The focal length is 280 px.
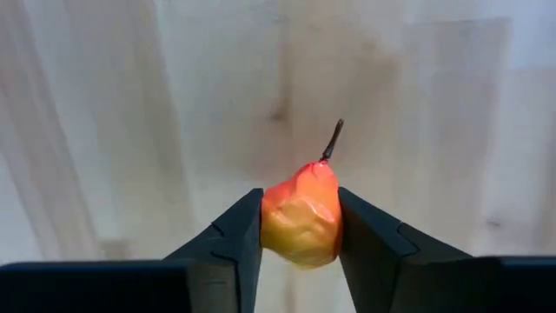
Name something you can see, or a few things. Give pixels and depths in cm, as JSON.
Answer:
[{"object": "red-to-yellow pear-shaped fruit", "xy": [301, 216], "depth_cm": 8.4}]

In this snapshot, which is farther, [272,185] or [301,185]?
[272,185]

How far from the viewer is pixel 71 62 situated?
0.104m

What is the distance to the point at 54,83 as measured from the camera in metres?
0.106

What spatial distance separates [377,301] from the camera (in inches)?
2.86

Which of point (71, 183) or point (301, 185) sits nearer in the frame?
point (301, 185)

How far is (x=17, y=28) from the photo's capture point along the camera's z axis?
10.0 centimetres

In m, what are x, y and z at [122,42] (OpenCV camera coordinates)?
(-0.056, -0.042, 0.103)

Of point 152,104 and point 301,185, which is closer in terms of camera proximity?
point 301,185

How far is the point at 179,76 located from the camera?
108 mm

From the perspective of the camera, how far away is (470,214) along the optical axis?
0.134m

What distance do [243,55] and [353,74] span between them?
0.043 metres

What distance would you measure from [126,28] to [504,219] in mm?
186

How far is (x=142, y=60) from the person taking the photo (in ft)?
0.346

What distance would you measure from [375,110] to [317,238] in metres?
0.061

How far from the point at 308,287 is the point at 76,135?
0.410ft

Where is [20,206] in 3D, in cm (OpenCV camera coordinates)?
(-10.9, 2.1, 12.0)

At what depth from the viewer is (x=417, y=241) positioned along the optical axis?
0.216ft
